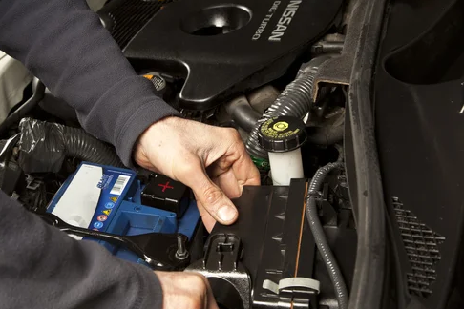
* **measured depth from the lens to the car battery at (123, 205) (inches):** 47.5
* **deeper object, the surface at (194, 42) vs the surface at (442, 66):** surface at (194, 42)
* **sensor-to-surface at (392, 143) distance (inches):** 37.6
